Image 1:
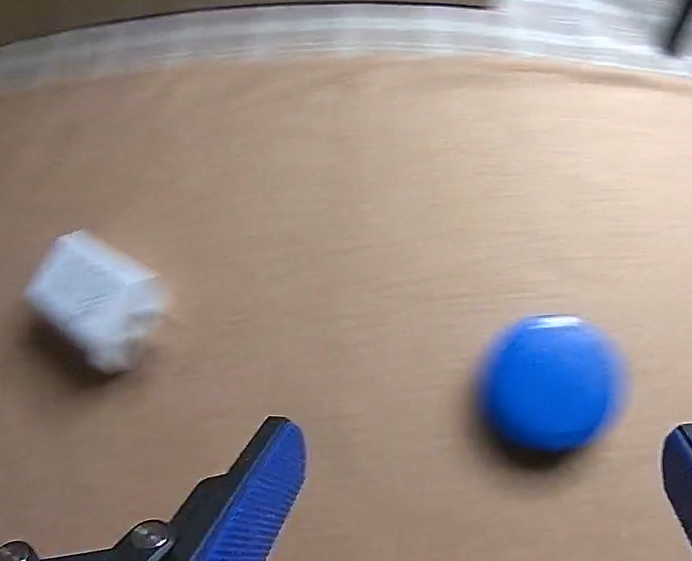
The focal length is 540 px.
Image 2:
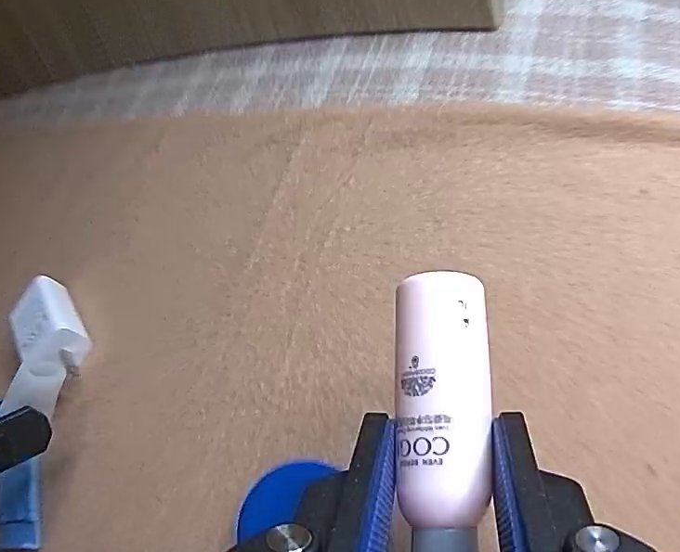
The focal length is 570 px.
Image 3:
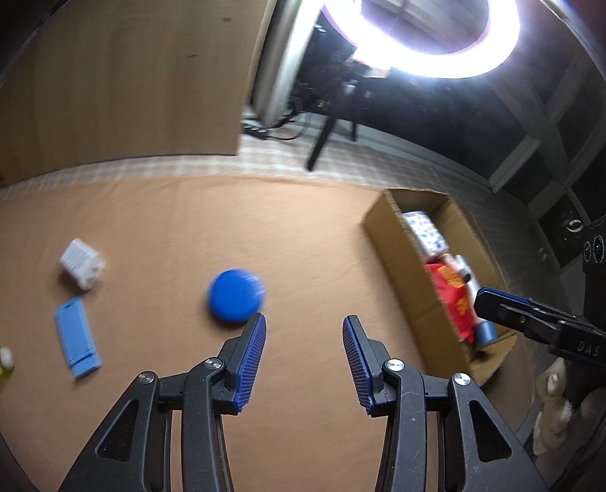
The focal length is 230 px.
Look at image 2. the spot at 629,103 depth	19 cm
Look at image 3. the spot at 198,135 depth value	27 cm
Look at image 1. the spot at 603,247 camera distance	20 cm
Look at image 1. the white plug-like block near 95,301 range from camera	17 cm
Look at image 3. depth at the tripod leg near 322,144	32 cm
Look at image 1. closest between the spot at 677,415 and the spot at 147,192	the spot at 677,415
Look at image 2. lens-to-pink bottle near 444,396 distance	11 cm
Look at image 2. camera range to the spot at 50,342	24 cm
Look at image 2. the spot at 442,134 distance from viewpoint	22 cm
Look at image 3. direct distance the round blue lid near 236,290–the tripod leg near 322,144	25 cm
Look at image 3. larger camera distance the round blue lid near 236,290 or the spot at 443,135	the spot at 443,135
